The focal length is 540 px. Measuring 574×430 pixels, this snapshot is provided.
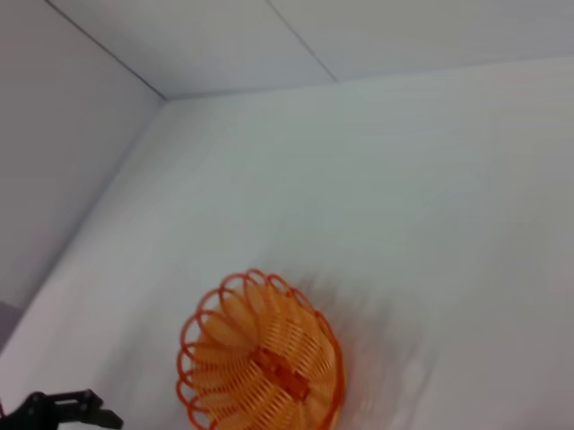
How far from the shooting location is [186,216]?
650 mm

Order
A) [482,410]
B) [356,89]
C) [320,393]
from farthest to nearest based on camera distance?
[356,89] → [320,393] → [482,410]

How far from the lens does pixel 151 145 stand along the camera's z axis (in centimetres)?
83.8

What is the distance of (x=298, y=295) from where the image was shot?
1.495ft

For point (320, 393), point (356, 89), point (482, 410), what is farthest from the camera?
point (356, 89)

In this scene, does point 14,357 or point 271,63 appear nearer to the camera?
point 271,63

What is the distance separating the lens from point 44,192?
0.823m

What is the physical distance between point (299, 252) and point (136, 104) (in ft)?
1.753

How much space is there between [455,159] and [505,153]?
3.9 centimetres

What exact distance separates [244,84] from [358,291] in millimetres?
388

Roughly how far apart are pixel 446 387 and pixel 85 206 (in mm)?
688

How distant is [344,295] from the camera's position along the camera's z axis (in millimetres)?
424

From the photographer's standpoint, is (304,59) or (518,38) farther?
(304,59)

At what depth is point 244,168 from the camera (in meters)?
0.624

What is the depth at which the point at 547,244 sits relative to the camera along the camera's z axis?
34.1 cm

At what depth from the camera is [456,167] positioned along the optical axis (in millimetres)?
421

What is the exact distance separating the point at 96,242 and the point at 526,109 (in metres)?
0.595

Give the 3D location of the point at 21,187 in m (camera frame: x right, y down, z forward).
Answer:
(-0.396, -0.042, 0.801)

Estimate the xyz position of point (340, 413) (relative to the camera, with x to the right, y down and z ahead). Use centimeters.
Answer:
(3.2, 13.4, 37.2)

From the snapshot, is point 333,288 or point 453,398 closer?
point 453,398

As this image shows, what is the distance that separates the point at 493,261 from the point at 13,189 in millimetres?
695

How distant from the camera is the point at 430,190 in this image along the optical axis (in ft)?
1.396

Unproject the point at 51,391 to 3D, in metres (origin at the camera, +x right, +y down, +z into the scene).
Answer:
(-0.279, 0.203, 0.633)
